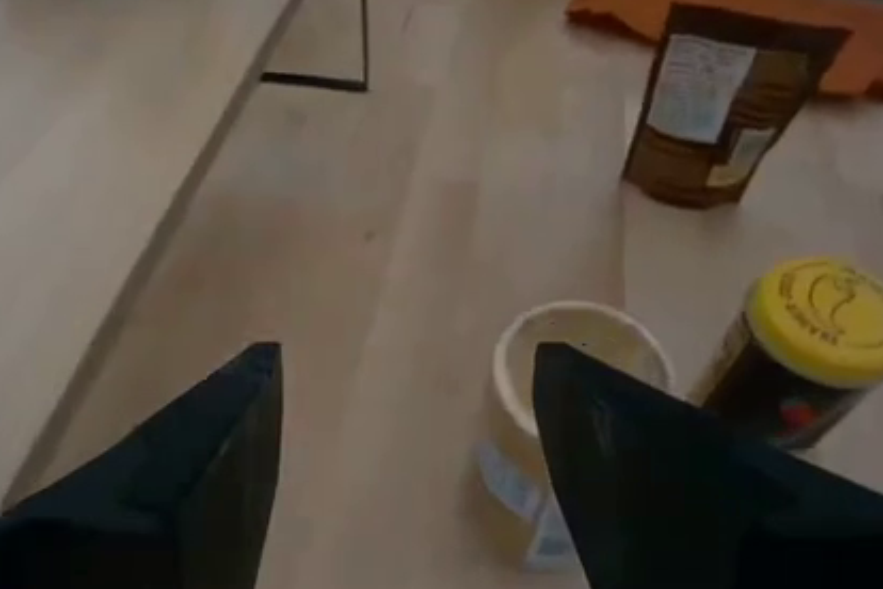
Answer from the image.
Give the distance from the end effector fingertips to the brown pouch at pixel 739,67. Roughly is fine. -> Around 13 inches.
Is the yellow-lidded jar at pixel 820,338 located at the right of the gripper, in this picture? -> Yes.
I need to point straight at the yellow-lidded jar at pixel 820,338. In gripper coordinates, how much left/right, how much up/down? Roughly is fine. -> 6 inches right; 2 inches down.
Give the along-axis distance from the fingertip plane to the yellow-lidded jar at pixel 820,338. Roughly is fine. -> Around 4 inches.
